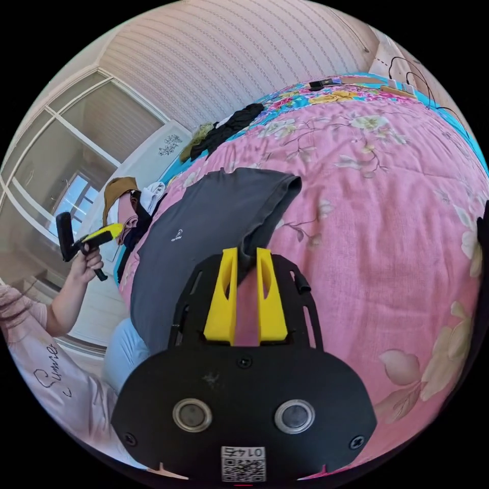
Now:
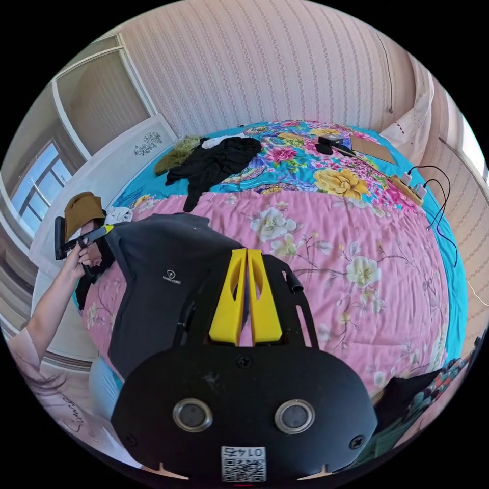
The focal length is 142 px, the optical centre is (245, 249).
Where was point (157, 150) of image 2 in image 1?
[179, 148]
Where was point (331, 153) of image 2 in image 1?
[322, 88]
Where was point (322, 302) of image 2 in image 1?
[334, 144]
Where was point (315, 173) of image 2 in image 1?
[309, 99]
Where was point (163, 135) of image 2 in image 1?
[181, 136]
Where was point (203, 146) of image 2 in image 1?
[217, 127]
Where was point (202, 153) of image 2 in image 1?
[216, 129]
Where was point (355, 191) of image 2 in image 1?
[346, 97]
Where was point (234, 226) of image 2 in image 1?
[244, 143]
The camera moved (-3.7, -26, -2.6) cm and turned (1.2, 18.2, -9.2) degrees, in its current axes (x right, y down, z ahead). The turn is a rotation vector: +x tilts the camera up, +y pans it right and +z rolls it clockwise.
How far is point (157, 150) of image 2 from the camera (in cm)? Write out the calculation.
Match in image 1: (179, 148)
Lens distortion: too large to triangulate
Depth by eye ≈ 106.7 cm
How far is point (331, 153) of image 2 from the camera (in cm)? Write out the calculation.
Match in image 1: (322, 88)
Lens distortion: too large to triangulate
Depth by eye ≈ 50.5 cm
